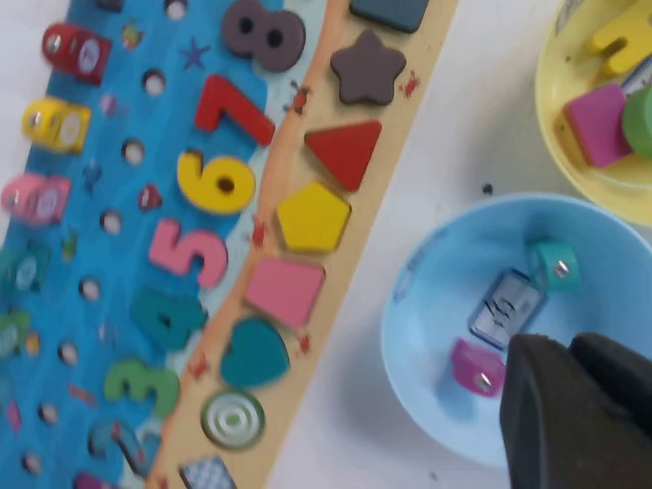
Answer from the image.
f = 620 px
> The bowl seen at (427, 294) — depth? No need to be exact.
31 centimetres
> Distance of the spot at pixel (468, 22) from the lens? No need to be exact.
29 centimetres
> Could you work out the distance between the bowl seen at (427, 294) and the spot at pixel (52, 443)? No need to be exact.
22 centimetres
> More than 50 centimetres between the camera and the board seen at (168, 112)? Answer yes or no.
no
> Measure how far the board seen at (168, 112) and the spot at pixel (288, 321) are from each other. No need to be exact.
12 centimetres
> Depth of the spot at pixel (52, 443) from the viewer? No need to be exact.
35 centimetres
